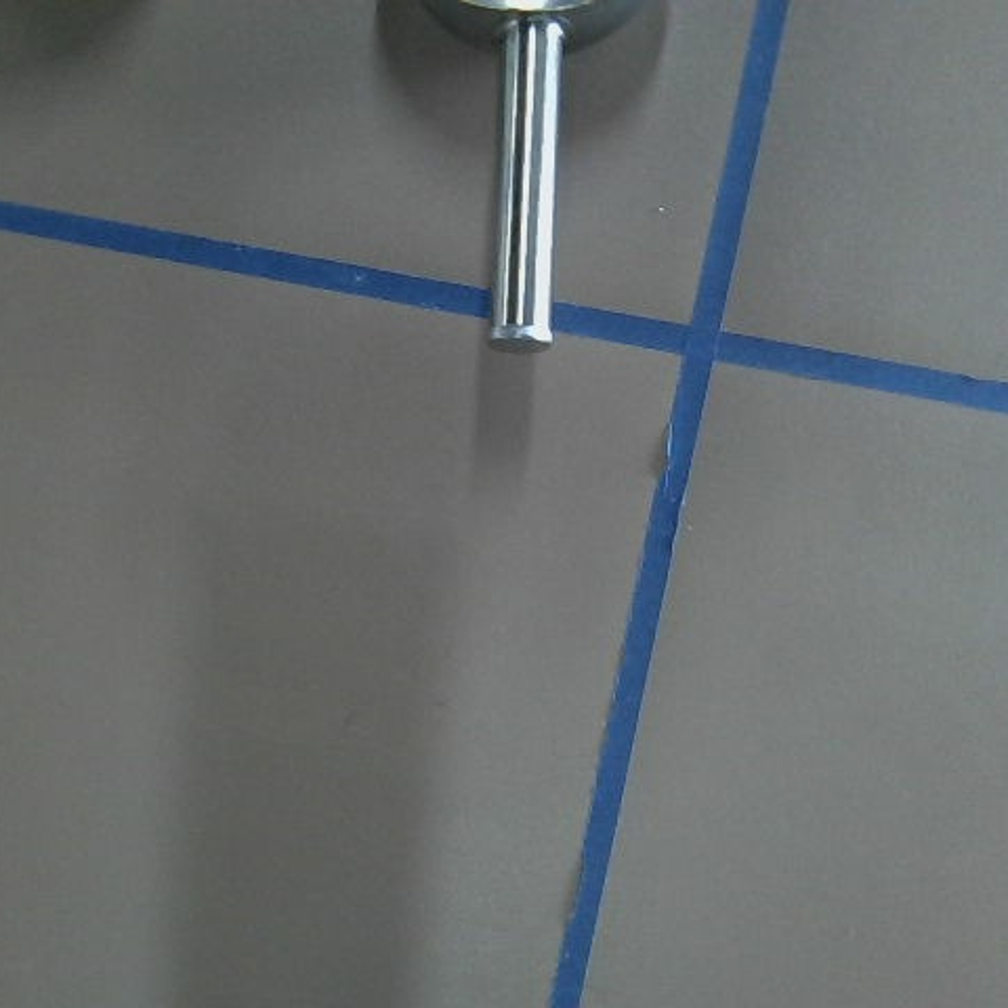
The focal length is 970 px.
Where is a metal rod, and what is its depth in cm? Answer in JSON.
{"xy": [534, 40], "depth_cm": 28.2}
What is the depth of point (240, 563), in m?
0.341
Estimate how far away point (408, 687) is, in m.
0.338
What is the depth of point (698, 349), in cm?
32.7
